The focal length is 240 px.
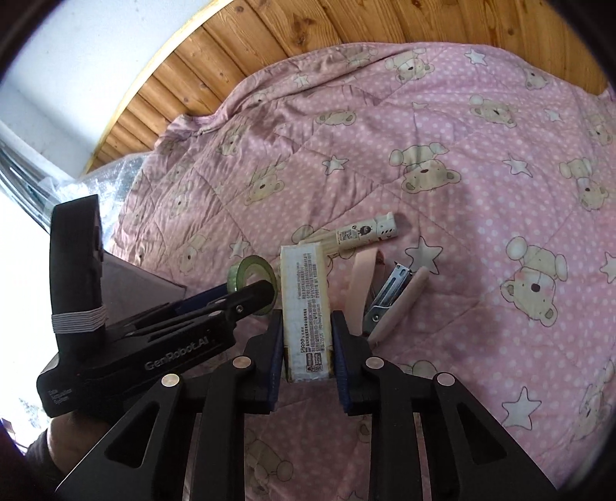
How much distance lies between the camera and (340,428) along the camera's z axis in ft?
0.42

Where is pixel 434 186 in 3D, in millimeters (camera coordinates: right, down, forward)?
(105, -56, 166)

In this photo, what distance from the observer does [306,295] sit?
104mm

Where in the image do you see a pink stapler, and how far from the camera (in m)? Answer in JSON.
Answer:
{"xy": [389, 297], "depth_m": 0.137}

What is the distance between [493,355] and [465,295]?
4.5 centimetres

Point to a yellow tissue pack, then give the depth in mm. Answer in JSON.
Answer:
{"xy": [306, 308], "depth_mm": 101}

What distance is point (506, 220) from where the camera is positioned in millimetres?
126

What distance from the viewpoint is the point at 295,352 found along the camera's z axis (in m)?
0.09

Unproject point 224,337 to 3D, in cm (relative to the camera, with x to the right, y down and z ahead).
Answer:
(-4.0, 4.1, 11.0)

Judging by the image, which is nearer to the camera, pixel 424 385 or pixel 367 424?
pixel 424 385

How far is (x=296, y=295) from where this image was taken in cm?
10.4

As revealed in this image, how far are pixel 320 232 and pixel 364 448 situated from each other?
174 millimetres

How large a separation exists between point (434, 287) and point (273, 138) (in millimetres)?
265

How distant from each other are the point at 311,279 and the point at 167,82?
1.759ft

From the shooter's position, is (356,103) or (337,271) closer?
(337,271)

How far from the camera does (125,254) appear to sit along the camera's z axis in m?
0.40

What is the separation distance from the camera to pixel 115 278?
0.18m

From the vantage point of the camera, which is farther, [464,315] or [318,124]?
[318,124]

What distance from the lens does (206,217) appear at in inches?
12.02
